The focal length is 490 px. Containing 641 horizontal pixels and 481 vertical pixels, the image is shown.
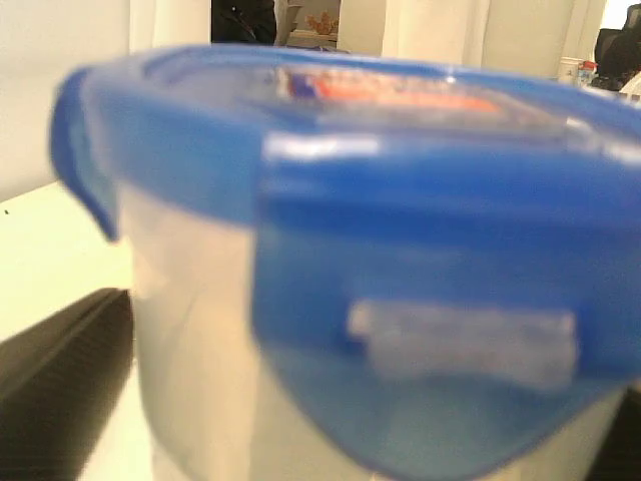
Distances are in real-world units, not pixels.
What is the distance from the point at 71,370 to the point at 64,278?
10.47 inches

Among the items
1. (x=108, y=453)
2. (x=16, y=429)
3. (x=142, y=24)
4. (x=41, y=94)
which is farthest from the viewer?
(x=142, y=24)

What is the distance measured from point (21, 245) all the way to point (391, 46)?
542 mm

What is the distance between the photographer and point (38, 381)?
0.08 m

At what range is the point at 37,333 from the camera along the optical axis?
3.52 inches

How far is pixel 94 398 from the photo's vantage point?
102 millimetres

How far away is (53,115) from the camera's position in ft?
1.53

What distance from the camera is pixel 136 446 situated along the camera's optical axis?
0.692 feet

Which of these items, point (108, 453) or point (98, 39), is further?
point (98, 39)

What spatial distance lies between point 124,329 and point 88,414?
20 mm

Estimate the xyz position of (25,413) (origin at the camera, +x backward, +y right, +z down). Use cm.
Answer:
(-7.8, -4.6, 3.1)

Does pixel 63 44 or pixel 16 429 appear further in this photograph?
pixel 63 44

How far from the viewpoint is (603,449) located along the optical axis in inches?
3.17

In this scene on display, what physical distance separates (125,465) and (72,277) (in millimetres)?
166

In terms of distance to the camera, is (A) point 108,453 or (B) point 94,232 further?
(B) point 94,232

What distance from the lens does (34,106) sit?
0.44 meters

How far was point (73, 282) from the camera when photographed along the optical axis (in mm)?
326

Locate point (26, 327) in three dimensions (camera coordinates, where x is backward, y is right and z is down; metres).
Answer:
(-0.281, -0.165, 0.061)

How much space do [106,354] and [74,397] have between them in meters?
0.01

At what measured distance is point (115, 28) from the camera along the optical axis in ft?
1.72

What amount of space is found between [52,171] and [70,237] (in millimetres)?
130

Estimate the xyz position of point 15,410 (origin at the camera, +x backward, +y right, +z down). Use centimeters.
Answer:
(-7.6, -4.6, 2.9)

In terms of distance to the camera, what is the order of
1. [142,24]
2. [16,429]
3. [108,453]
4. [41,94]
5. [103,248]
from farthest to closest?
[142,24]
[41,94]
[103,248]
[108,453]
[16,429]
